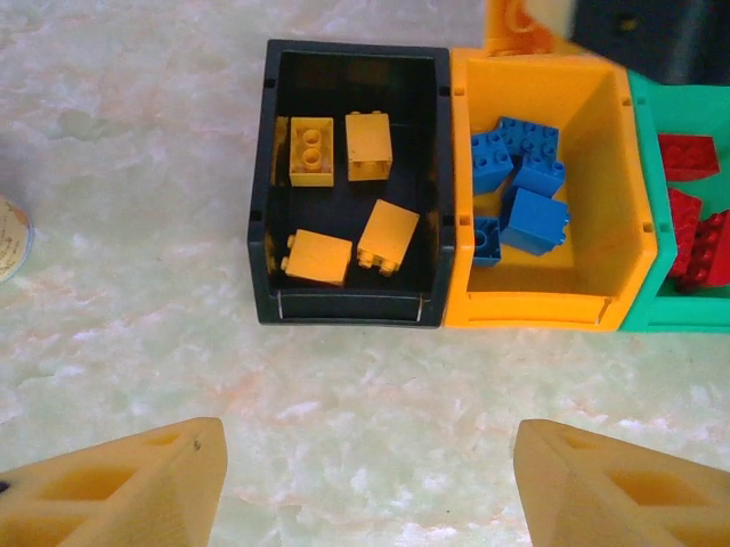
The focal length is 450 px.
In a list sorted by increasing x-coordinate, would an object exactly at the image centre come after or before the blue brick seen at (x=533, y=221)?

before

To reach the blue brick seen at (x=533, y=221) from the image centre, should the gripper move away from or towards the image's right edge?

towards

